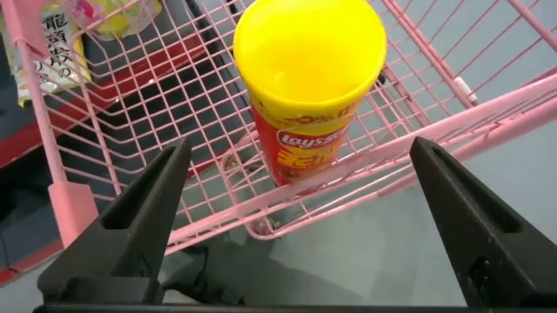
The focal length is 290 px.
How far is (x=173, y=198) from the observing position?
0.107 metres

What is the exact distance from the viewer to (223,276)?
2.823ft

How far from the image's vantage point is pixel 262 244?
2.848 feet

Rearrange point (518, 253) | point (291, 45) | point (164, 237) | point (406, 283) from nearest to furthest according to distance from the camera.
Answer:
point (518, 253) → point (164, 237) → point (291, 45) → point (406, 283)

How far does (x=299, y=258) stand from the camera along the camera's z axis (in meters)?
0.852

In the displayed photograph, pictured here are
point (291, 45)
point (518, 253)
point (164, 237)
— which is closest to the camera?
point (518, 253)

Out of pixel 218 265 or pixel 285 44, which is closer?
pixel 285 44

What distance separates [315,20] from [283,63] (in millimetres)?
28

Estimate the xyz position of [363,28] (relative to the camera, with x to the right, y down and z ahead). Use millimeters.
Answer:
(42, -64, 138)

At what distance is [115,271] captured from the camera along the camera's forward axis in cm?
6.9

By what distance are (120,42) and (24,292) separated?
934 mm

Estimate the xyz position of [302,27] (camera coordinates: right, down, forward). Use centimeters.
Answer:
(1.2, -6.5, 14.0)

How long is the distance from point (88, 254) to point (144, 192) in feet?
0.096

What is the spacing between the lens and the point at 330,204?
2.609ft

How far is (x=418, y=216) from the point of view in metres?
0.862

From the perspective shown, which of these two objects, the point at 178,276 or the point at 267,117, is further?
the point at 178,276

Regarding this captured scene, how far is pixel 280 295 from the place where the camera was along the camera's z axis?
0.843m

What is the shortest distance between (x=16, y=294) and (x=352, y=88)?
126.2 centimetres

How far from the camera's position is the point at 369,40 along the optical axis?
0.448 feet

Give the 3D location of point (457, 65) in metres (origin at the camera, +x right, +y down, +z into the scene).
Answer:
(0.610, -0.323, 0.968)

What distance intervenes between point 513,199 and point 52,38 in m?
1.207

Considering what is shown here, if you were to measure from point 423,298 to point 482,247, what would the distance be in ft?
2.914
